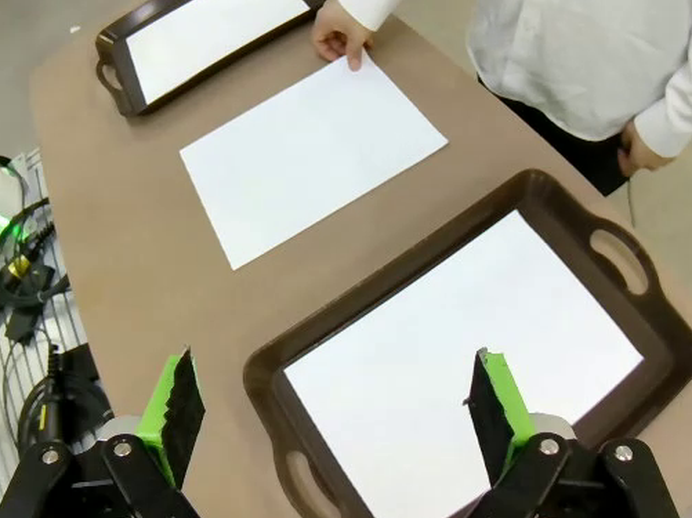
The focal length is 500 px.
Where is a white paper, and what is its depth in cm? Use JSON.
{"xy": [334, 136], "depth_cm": 62.5}
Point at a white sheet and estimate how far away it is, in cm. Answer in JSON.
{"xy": [254, 2], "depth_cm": 79.3}
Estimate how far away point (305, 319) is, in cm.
48.4
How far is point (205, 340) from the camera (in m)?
0.53
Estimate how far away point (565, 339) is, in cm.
44.2
